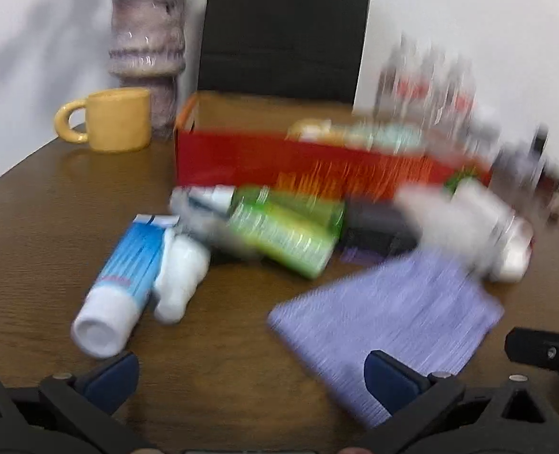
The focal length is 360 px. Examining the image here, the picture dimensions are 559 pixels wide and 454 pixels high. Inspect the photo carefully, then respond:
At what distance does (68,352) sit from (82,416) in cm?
10.9

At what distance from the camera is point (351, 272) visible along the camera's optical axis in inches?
9.88

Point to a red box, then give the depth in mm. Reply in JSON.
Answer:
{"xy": [303, 167], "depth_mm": 308}

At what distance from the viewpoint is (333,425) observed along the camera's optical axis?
0.459 feet

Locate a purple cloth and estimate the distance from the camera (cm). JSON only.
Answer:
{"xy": [389, 322], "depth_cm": 19.6}

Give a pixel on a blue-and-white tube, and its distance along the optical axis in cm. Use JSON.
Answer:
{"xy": [122, 279], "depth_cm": 16.9}

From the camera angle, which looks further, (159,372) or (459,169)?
(459,169)

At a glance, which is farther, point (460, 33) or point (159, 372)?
point (460, 33)

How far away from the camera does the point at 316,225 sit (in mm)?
269

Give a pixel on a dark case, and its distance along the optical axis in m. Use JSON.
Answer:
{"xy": [379, 229], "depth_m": 0.258}

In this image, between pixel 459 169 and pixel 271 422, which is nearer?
pixel 271 422

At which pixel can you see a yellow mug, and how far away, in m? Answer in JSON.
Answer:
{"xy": [111, 120], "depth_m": 0.412}

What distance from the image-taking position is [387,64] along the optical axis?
0.626 metres

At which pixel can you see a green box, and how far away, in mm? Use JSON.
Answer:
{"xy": [284, 230], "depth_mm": 219}

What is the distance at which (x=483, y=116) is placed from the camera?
2.108ft

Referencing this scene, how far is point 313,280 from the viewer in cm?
23.5

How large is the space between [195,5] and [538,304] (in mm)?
673

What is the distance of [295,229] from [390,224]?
0.083m

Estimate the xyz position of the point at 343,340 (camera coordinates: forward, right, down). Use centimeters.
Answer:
(18.1, 3.5, 5.9)

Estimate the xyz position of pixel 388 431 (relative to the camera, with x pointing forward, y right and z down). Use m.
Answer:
(0.065, 0.025, 0.043)

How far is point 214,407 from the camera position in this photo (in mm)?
141

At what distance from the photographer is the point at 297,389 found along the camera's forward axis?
0.513 feet

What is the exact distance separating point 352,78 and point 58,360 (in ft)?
1.795
